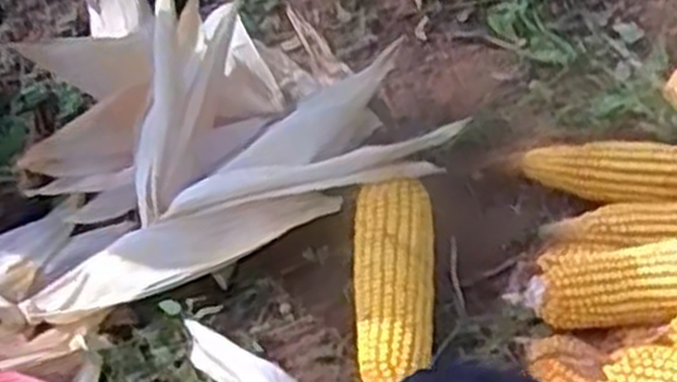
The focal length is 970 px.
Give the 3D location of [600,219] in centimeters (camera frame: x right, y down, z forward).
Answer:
(21.8, 2.4, 80.9)

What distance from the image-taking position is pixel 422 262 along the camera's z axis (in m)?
0.768

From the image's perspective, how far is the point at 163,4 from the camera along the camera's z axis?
0.904m

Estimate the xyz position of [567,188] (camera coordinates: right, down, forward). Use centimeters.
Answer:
(19.7, -0.2, 83.6)

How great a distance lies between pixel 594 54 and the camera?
38.58 inches

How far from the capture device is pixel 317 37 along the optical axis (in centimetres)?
103.9

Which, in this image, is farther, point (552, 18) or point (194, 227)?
point (552, 18)

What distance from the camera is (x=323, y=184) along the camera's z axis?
2.650 feet

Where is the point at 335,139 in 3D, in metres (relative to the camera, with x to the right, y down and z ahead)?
(-0.002, -0.046, 0.871)

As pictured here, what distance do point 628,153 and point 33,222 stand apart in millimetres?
555

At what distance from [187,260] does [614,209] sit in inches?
14.08

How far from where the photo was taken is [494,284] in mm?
806

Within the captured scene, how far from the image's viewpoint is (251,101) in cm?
96.7

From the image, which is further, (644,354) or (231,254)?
(231,254)

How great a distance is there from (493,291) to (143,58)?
0.378m

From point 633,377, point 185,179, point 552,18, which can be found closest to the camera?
point 633,377

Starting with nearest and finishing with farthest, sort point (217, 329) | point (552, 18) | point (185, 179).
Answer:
point (217, 329), point (185, 179), point (552, 18)

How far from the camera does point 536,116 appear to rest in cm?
91.2

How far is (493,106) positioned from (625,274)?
27.2cm

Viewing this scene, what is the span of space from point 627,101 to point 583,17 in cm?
12.7

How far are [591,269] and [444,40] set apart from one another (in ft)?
1.220

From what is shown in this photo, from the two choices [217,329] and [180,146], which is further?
[180,146]

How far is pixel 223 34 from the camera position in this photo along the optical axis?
94.8 cm
